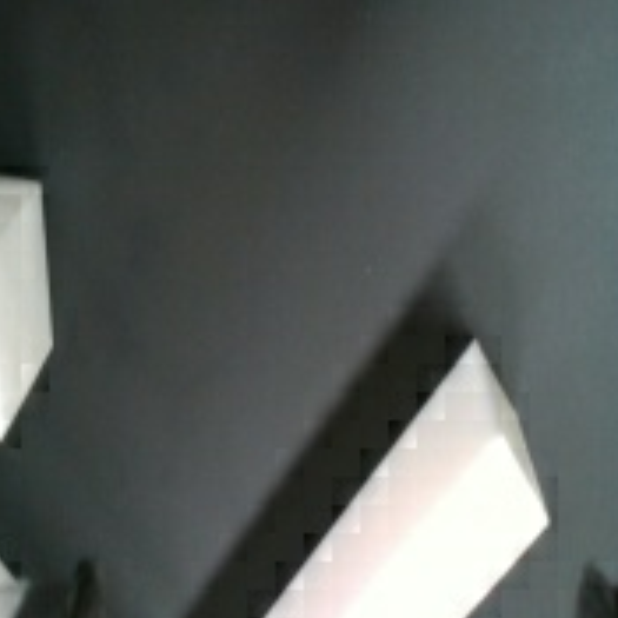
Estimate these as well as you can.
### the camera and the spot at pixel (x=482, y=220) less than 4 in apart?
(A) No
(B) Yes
A

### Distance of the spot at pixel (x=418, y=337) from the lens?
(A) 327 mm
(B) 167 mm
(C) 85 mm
B

